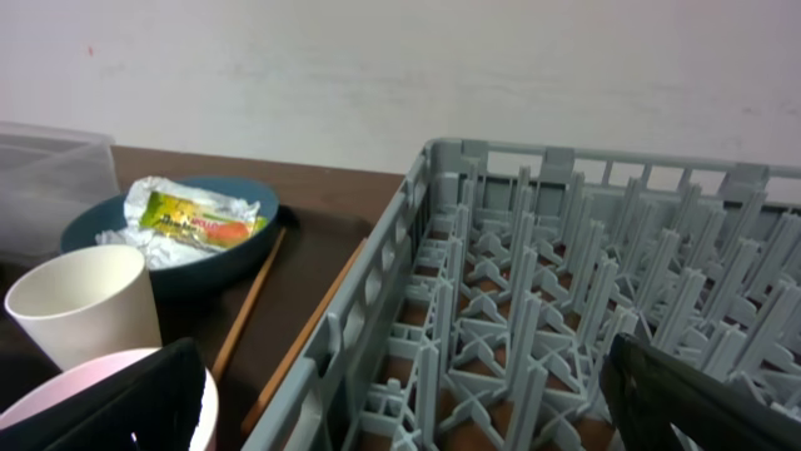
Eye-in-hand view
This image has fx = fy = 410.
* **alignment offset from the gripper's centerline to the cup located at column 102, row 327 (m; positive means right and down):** [-0.178, 0.086]
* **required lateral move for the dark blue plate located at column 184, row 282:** left
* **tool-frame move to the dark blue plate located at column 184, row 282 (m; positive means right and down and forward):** [-0.186, 0.121, 0.225]
